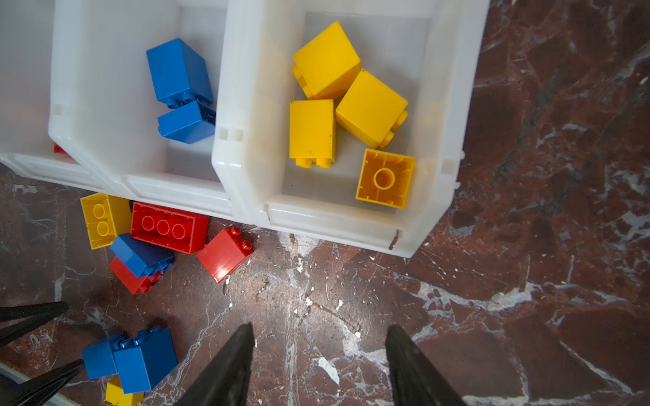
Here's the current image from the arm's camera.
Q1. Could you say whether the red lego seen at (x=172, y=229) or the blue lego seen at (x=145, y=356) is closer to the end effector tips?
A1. The red lego

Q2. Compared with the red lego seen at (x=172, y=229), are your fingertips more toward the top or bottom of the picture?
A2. Bottom

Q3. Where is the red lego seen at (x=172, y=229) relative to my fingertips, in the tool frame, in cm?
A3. 12.7cm left / 2.4cm down / 11.4cm forward

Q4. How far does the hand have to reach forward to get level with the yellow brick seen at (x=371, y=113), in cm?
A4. 10.5cm

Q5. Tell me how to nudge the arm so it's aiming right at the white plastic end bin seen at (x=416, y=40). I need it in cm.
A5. 8.1cm right / 11.4cm up

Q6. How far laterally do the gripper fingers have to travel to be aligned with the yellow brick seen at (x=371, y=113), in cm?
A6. 3.9cm right

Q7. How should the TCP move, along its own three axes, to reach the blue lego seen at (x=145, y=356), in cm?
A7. 15.5cm left / 12.3cm down / 6.9cm forward

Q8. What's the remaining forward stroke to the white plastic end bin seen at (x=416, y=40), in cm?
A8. 15.3cm

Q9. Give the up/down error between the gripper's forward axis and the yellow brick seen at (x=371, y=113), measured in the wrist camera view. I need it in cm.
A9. 6.9cm up

